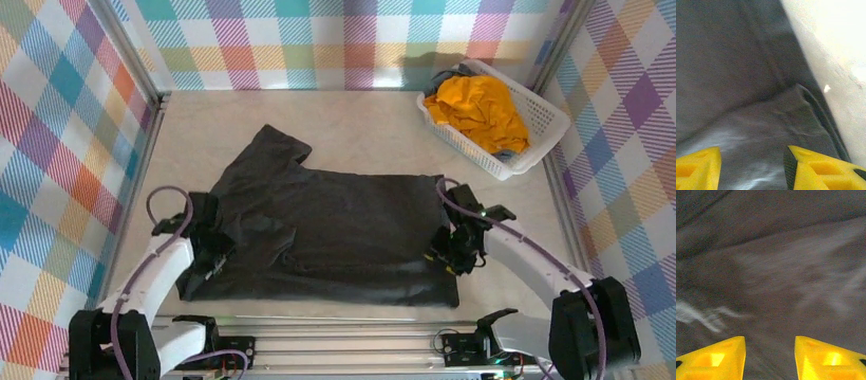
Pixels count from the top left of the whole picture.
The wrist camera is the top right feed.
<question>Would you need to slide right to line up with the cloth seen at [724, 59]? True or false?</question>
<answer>false</answer>
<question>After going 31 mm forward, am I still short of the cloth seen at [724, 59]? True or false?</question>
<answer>true</answer>
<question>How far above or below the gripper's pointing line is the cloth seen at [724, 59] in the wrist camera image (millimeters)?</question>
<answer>46 mm up</answer>
